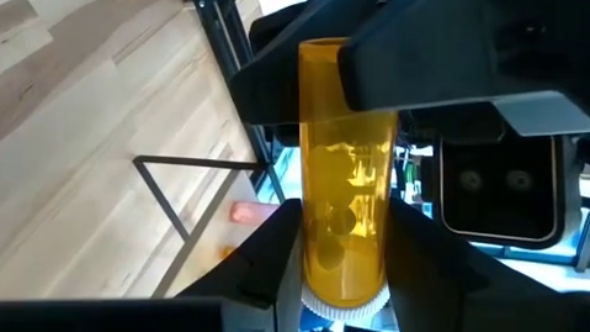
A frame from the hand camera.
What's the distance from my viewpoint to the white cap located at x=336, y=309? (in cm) 9.9cm
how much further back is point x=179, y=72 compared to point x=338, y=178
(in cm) 44.4cm
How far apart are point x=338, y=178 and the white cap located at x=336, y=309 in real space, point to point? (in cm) 3.3cm
